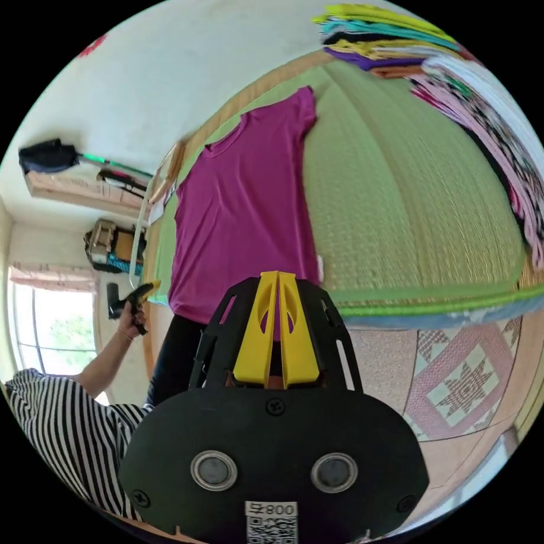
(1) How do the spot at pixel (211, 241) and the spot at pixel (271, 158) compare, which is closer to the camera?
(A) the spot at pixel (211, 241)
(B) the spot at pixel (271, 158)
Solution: (B)
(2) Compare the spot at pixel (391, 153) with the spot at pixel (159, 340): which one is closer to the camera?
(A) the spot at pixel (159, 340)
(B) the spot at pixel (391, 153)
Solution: (B)
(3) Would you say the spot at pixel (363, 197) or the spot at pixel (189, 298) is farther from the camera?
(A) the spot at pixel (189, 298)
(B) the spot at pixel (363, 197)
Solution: (A)
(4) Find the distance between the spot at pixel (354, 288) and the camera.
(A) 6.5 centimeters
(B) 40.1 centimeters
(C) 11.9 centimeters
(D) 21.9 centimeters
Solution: (D)
